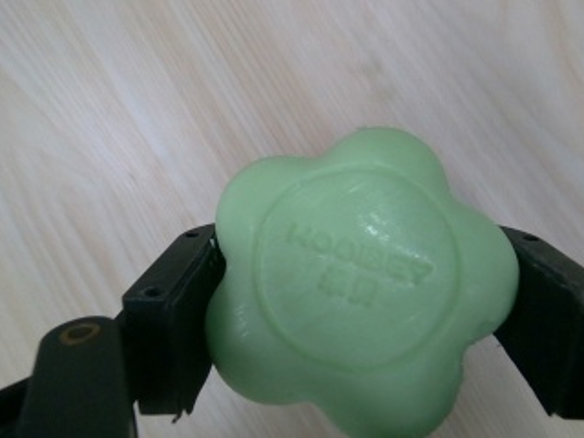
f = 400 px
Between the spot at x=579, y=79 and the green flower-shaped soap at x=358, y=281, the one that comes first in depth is the green flower-shaped soap at x=358, y=281.
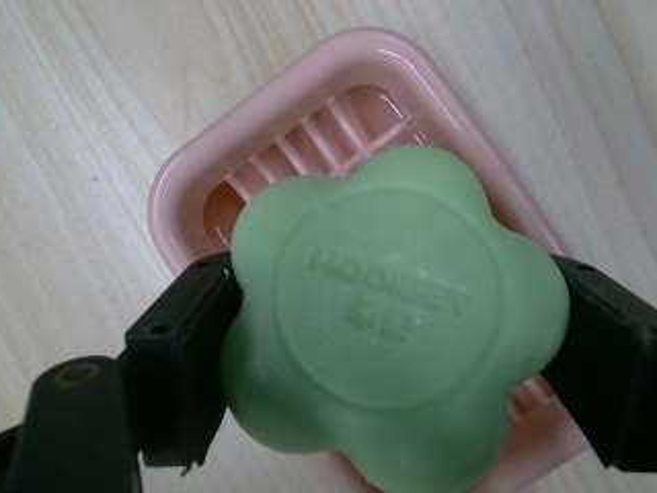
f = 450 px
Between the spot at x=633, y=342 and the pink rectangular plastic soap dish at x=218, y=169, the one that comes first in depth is the spot at x=633, y=342.
